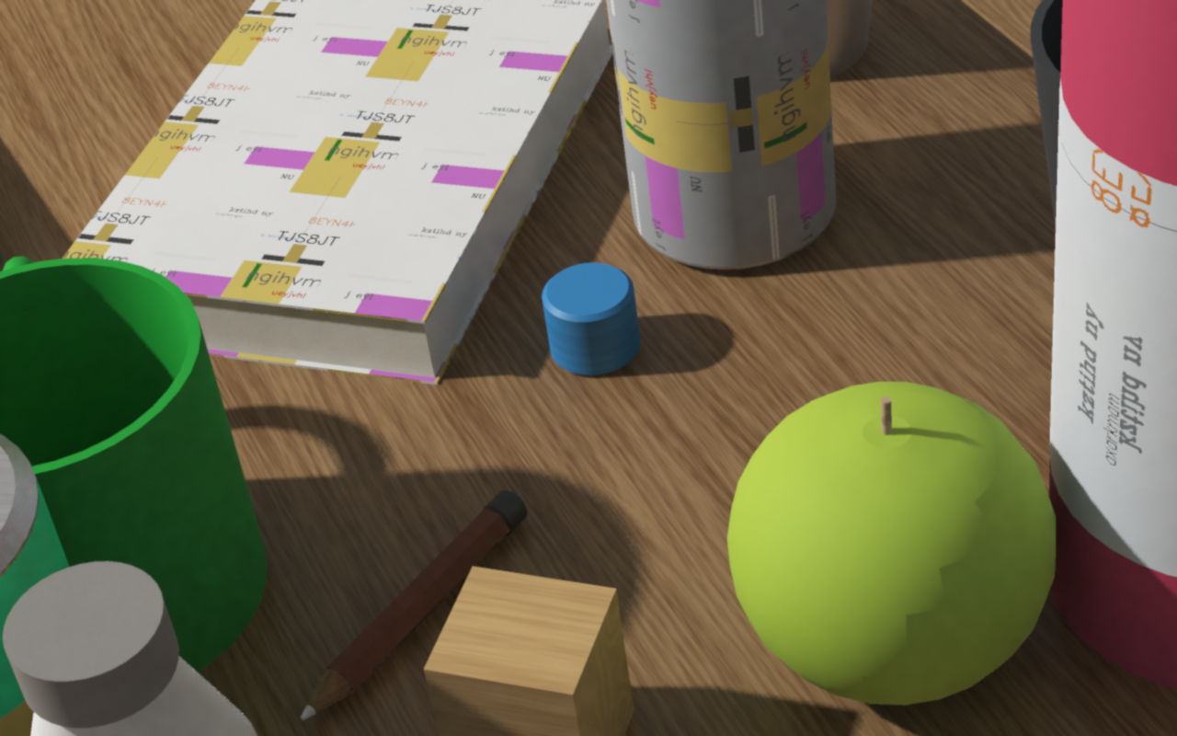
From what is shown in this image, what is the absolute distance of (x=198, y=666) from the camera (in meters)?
0.616

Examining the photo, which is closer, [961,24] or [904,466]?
[904,466]

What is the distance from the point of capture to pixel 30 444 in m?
0.653

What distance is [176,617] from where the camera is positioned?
60.2cm

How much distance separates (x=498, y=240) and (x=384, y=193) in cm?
4.0

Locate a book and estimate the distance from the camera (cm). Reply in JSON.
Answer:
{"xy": [355, 174], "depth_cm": 74.1}

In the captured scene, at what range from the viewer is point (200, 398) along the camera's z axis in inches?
23.06

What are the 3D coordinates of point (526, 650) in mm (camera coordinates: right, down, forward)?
(-15, 68, 548)

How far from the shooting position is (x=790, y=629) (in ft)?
1.804

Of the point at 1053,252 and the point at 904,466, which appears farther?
the point at 1053,252

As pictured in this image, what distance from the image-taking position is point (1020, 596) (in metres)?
0.544

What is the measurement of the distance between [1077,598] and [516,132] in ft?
0.855

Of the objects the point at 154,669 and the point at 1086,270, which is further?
the point at 1086,270

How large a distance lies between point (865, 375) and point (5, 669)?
0.913ft

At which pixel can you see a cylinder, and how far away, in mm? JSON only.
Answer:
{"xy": [591, 318], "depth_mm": 676}

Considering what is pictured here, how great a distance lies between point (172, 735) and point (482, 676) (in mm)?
126

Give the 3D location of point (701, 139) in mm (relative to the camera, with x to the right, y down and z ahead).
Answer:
(34, -69, 685)

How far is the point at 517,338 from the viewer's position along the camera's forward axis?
70.9 cm

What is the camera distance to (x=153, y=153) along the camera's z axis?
0.763 metres
